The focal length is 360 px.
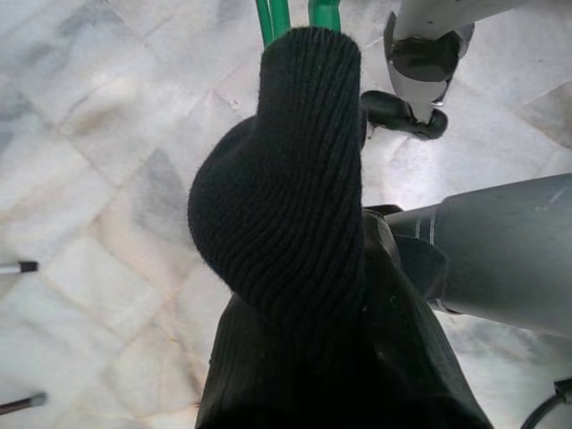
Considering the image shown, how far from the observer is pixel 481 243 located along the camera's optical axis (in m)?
0.20

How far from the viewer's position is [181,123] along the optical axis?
788 millimetres

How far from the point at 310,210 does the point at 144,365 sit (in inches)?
34.75

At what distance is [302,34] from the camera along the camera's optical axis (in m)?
0.06

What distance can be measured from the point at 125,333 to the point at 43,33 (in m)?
0.71

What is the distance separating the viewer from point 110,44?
79.8 cm

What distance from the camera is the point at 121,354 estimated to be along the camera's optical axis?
0.81m

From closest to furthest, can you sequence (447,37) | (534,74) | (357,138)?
(357,138), (447,37), (534,74)

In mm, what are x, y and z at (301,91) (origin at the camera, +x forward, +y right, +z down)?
(60, 2, -21)

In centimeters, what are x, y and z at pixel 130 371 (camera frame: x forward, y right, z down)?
(80.9, -35.3, 35.2)

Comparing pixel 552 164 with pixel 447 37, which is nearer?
pixel 447 37

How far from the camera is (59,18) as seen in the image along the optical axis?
0.81 metres

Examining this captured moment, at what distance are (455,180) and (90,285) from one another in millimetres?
832

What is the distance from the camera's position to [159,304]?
798mm

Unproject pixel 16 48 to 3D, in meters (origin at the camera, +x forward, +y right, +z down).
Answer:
(0.823, -0.623, -0.386)

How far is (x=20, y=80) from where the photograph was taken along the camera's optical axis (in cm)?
82.3

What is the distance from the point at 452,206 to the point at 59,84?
90.5 centimetres

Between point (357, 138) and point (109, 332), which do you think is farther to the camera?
point (109, 332)

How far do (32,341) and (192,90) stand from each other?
686mm

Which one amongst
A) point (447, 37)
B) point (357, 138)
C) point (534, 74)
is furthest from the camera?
point (534, 74)

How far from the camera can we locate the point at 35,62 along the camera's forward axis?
0.82m

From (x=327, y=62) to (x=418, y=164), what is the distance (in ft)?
2.45

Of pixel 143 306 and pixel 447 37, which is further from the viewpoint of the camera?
pixel 143 306
